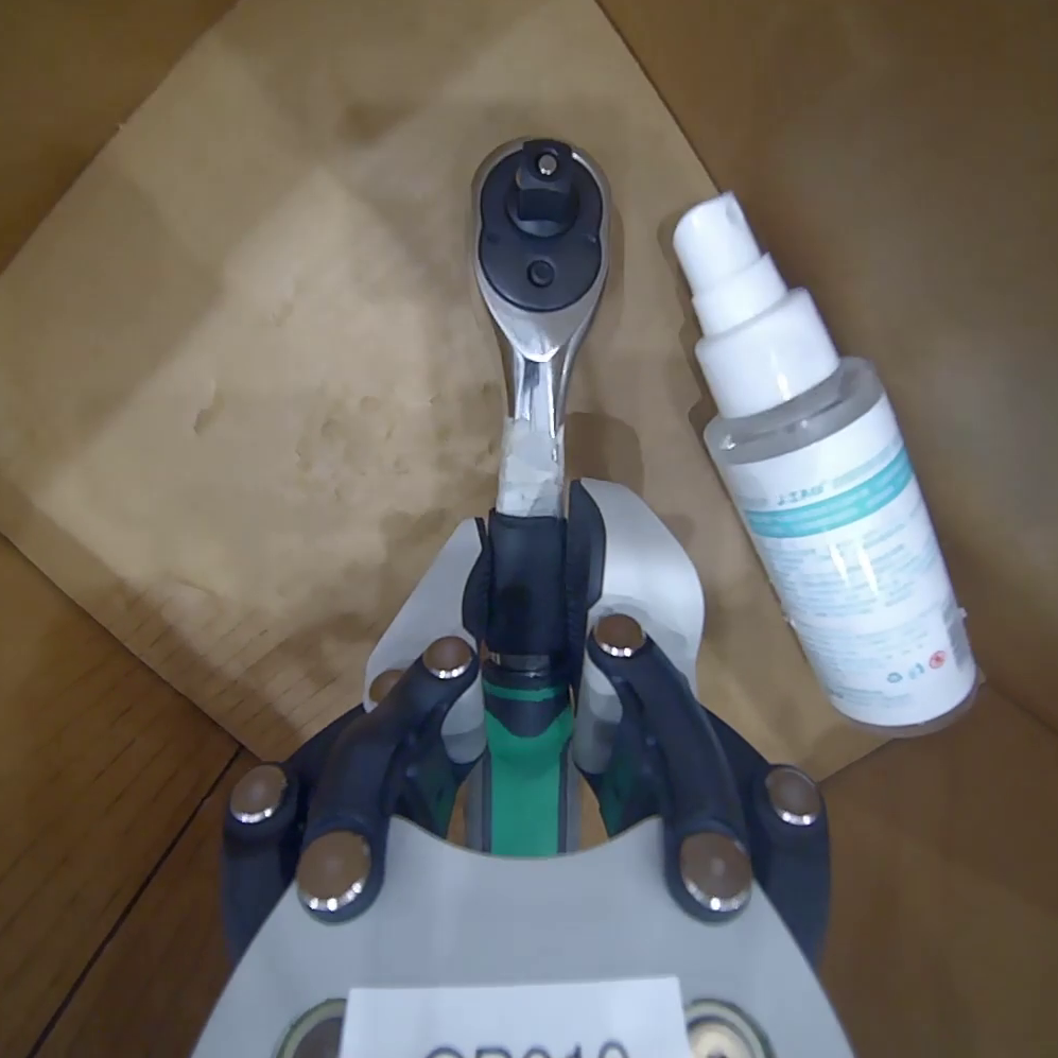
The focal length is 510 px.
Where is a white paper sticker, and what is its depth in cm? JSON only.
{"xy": [510, 1021], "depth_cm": 4.8}
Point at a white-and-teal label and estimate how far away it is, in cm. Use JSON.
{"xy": [859, 573], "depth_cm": 11.2}
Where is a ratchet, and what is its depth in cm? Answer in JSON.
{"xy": [539, 254], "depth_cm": 9.8}
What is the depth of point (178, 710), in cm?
16.2
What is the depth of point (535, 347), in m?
0.102
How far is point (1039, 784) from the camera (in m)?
0.140
